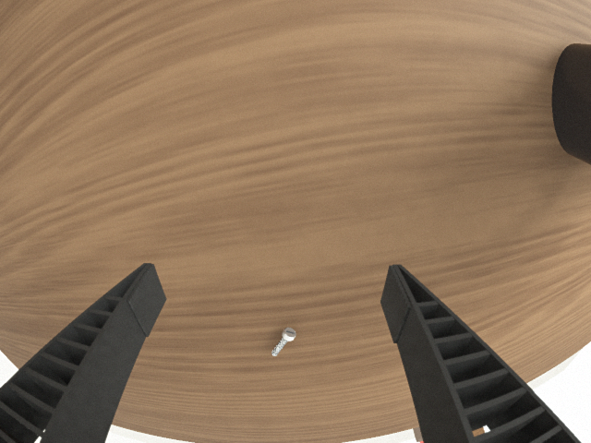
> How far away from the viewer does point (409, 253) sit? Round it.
About 15 centimeters.
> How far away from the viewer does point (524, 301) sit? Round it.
About 19 centimeters.
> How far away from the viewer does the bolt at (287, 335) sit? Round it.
About 18 centimeters.
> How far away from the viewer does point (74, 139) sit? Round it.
About 11 centimeters.
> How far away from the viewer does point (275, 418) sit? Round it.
About 28 centimeters.
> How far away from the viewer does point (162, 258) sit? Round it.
About 15 centimeters.
